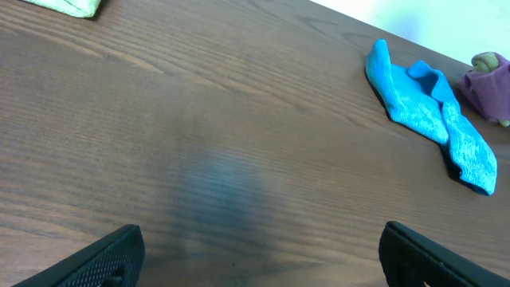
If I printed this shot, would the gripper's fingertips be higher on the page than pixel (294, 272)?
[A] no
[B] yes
B

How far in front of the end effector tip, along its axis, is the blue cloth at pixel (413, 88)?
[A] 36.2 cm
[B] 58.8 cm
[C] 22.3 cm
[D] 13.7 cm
A

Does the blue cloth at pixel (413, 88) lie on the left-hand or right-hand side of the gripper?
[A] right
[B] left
A

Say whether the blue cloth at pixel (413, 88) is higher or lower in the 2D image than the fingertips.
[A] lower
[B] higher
B

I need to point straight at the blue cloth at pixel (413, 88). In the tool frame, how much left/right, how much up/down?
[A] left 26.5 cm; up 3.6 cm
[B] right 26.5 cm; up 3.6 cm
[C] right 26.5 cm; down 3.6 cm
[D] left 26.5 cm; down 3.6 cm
C

